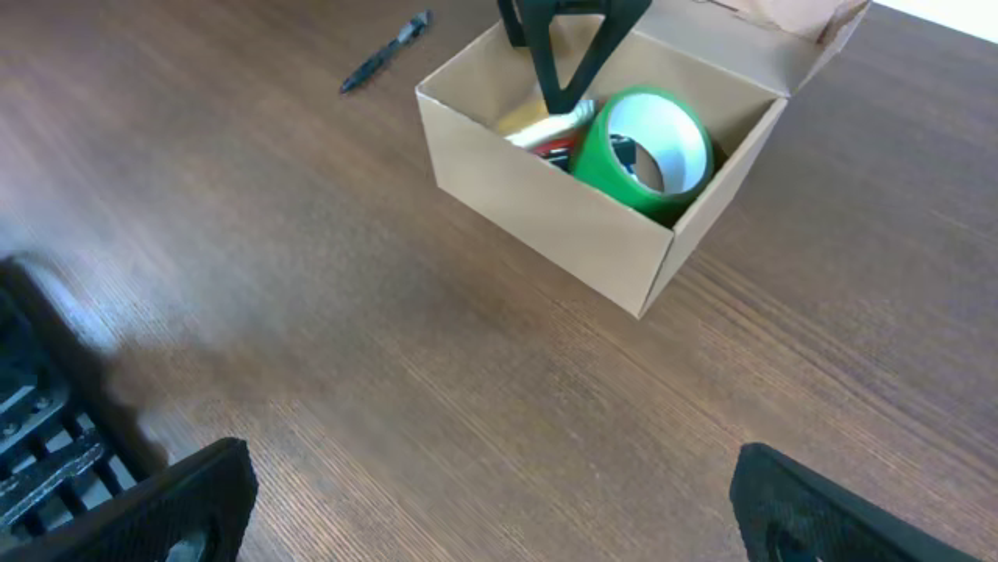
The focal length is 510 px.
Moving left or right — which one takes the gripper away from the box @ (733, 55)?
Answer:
left
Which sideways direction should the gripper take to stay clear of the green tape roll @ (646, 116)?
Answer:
left
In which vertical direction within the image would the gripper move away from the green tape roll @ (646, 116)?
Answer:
down
